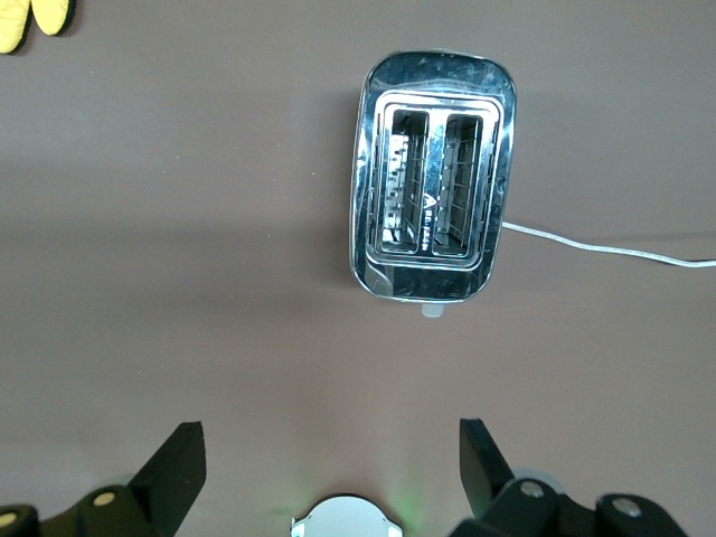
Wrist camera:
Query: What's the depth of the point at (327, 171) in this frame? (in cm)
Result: 60.5 cm
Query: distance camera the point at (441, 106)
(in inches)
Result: 16.2 in
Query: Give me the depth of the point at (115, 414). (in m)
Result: 0.700 m
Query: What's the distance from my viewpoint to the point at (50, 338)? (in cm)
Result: 66.9 cm
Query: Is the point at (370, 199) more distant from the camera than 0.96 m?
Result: nope
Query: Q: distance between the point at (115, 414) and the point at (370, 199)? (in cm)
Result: 57.7 cm
